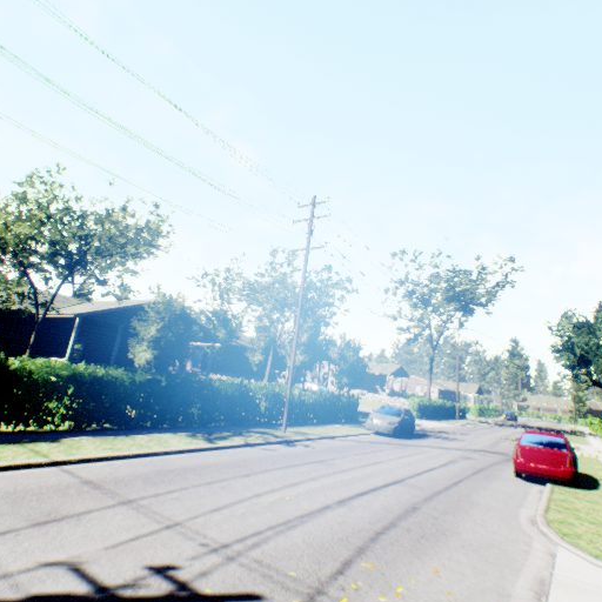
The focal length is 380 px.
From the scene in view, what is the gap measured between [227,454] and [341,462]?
3715 mm

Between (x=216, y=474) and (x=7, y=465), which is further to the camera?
(x=216, y=474)

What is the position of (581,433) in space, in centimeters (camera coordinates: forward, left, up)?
(5158, -3873, -1825)

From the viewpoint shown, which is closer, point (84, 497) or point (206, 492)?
point (84, 497)

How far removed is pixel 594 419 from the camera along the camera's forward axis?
195 ft

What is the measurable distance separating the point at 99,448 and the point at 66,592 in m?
6.78

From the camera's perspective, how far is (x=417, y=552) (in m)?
6.16

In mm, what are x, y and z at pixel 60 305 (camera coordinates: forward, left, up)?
(27170, 16864, -278)

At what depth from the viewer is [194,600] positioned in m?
4.29

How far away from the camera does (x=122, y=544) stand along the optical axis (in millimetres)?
5377

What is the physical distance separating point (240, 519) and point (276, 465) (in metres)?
4.64

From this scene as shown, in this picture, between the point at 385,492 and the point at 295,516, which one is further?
the point at 385,492

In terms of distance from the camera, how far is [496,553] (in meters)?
6.47

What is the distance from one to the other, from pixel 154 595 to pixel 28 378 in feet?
31.4

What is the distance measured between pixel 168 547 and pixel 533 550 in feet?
20.2

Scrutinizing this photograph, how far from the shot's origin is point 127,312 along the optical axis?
2393cm

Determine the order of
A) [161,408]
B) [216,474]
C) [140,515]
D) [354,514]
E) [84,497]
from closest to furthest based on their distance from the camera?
[140,515] → [84,497] → [354,514] → [216,474] → [161,408]

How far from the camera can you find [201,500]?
24.6ft

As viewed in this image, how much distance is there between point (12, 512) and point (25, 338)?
2186cm

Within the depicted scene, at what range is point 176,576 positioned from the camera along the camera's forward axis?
472cm

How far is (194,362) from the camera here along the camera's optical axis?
4466 cm

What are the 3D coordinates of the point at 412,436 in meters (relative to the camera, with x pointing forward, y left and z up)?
(22.95, -6.75, -8.19)

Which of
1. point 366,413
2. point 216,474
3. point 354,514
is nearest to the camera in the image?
point 354,514
